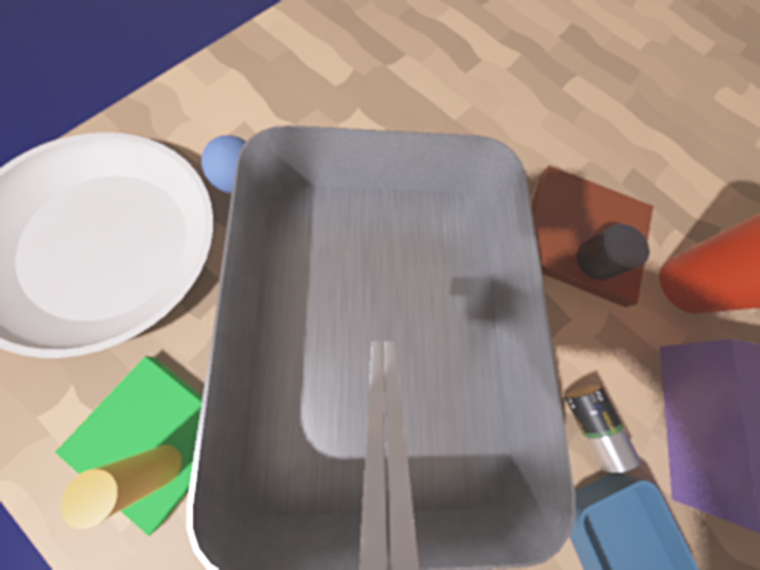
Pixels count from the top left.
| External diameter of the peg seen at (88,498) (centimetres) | 2.3 |
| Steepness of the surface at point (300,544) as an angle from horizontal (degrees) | 90 |
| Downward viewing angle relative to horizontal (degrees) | 73 |
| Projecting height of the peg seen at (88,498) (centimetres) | 5.7 |
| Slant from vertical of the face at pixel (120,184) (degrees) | 90 |
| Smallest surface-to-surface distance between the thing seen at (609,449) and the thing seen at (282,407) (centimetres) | 4.1 |
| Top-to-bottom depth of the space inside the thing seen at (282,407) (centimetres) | 6.7 |
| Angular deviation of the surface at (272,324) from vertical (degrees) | 90 |
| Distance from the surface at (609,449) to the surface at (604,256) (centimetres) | 13.2 |
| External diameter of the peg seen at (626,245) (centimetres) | 3.5 |
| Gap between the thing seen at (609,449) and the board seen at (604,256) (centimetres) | 7.4 |
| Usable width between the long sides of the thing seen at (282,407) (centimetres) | 18.3 |
